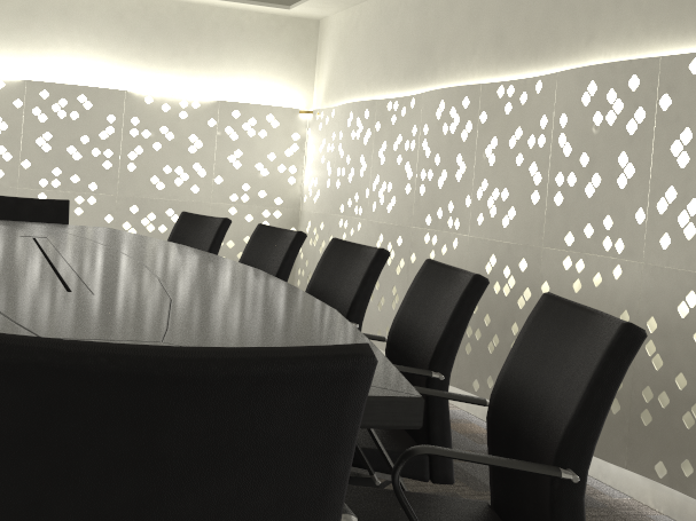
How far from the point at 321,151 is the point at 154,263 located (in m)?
3.52

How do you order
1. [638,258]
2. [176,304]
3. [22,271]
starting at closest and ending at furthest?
[176,304], [22,271], [638,258]

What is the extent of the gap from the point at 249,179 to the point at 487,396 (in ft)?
9.13

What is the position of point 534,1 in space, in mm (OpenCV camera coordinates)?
(751, -1043, 4084)

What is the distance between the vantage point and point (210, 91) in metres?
6.46

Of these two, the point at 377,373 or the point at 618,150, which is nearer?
the point at 377,373

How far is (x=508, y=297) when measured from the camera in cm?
402

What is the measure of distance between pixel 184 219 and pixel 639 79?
6.63 feet

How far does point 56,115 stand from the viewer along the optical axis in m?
6.00

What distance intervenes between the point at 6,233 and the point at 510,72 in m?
2.13

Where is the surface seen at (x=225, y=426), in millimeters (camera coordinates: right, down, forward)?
(-118, 159, 980)

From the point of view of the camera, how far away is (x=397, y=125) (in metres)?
5.20

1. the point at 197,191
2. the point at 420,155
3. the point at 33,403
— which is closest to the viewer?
the point at 33,403

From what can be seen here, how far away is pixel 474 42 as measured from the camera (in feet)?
15.0

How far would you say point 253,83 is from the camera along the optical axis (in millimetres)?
6558

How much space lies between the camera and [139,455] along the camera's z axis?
0.96 m

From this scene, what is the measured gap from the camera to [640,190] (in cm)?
329

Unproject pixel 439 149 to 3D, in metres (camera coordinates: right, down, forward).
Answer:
(0.42, -0.51, 4.68)

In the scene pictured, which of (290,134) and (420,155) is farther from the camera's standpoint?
(290,134)

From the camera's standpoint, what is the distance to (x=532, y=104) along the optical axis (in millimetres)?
3953

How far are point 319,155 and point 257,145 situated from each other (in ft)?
1.42

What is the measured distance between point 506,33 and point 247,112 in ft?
8.14

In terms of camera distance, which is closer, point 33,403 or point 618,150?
point 33,403
